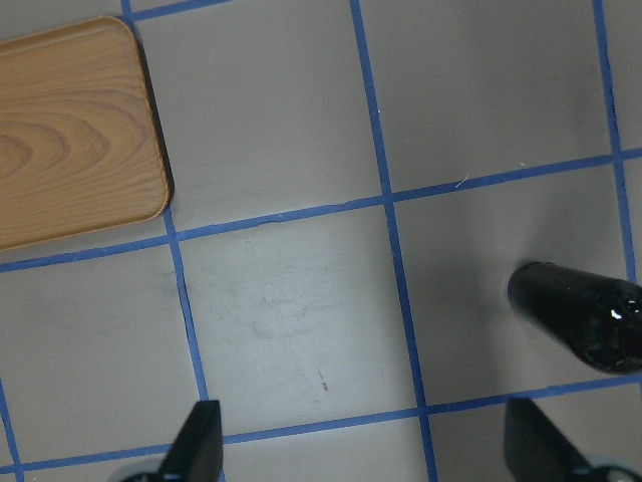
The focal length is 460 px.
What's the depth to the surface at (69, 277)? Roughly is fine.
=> about 21 in
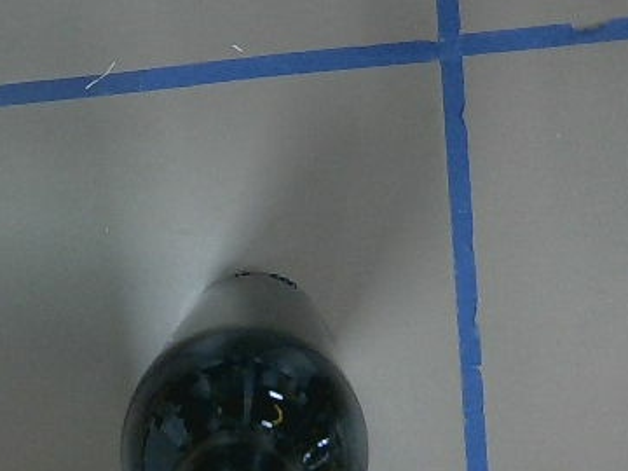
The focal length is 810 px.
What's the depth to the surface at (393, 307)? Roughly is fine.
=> about 15 in
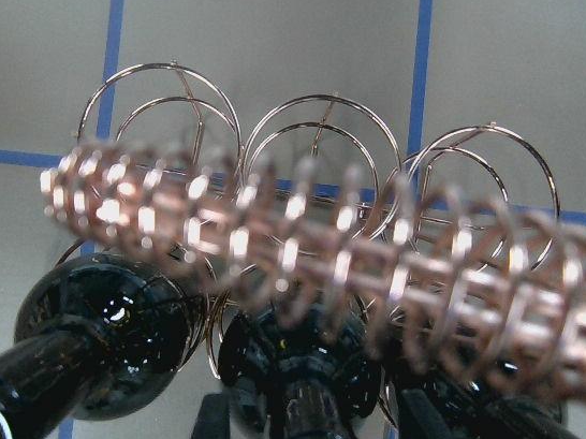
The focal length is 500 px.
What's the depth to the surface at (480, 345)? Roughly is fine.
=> about 7 in
